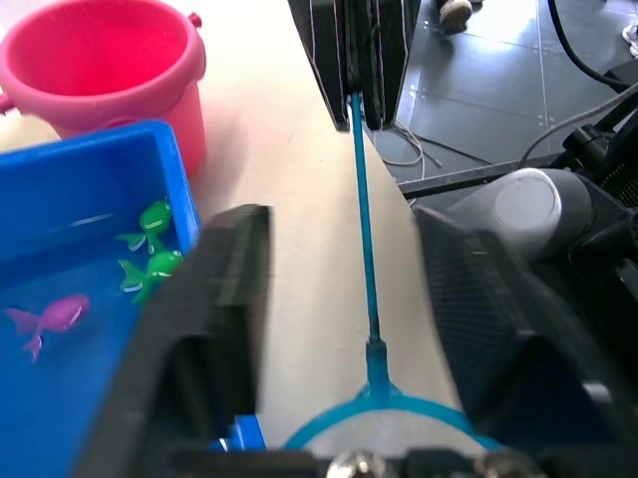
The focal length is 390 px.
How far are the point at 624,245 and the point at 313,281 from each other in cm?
27.4

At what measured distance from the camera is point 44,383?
20.2cm

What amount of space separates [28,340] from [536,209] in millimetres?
416

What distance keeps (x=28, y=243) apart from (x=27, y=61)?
0.114 meters

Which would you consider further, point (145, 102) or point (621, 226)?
point (621, 226)

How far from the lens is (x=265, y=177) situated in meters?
0.316

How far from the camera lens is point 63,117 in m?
0.215

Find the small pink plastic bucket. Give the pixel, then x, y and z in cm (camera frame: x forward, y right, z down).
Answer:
(101, 65), at (27.5, -15.2, -12.0)

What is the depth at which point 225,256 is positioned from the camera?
6.6 cm

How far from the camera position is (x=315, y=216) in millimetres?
296

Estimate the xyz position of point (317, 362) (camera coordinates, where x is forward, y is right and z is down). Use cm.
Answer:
(23.1, 0.0, 7.4)

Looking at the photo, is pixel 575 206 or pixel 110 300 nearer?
pixel 110 300

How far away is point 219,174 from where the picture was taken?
0.314m

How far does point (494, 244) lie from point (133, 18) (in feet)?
0.977

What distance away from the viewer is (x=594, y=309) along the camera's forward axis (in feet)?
1.129

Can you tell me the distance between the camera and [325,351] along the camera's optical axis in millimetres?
236

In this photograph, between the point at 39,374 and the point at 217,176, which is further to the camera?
the point at 217,176

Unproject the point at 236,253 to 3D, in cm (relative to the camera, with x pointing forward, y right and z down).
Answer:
(6.7, -1.4, 0.3)
